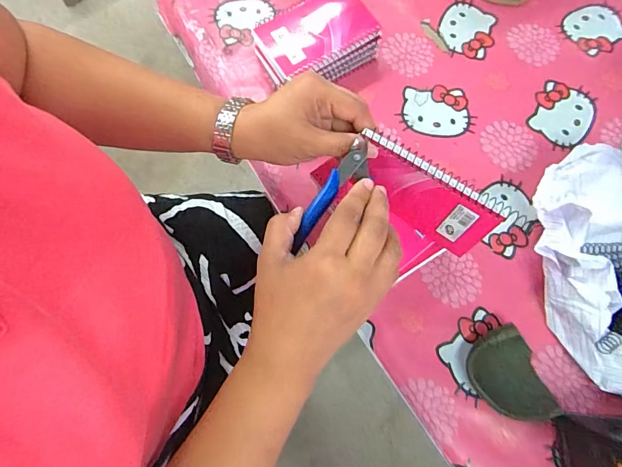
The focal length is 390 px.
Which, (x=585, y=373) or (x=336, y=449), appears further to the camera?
(x=336, y=449)

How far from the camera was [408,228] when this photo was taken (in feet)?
1.254

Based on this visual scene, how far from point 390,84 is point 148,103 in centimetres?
30.0

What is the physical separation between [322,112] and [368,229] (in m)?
0.109

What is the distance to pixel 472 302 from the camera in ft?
1.398

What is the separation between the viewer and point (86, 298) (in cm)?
21.5

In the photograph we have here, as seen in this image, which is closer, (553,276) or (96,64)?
(96,64)

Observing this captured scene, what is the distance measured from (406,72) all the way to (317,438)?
932 mm

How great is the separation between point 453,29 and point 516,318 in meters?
0.373

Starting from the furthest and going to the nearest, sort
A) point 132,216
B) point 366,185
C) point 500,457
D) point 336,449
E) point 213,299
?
1. point 336,449
2. point 213,299
3. point 500,457
4. point 366,185
5. point 132,216

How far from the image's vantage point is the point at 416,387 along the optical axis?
405 mm

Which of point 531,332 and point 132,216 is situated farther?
point 531,332

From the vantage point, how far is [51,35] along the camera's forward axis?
0.320 metres

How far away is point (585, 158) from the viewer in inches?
16.49

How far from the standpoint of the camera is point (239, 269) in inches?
18.88

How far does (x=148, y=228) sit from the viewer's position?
0.887ft

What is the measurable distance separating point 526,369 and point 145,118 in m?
0.433

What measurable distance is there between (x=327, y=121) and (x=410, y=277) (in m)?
0.197

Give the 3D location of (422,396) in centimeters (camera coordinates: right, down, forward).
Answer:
(11.4, 16.6, 40.2)

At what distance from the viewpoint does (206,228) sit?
0.487m

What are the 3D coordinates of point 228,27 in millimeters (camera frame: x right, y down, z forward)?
(-109, -270, 518)

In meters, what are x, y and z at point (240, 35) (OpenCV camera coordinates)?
(-0.093, -0.259, 0.517)

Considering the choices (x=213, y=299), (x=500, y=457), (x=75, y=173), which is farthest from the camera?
(x=213, y=299)
